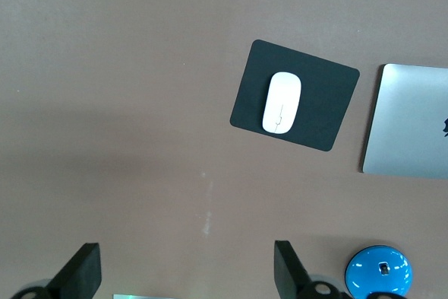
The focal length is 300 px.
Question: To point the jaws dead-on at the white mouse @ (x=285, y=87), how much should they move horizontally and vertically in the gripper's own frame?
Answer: 14.7 cm right; 11.6 cm up.

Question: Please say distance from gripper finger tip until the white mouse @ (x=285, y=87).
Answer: Approx. 41.3 cm.

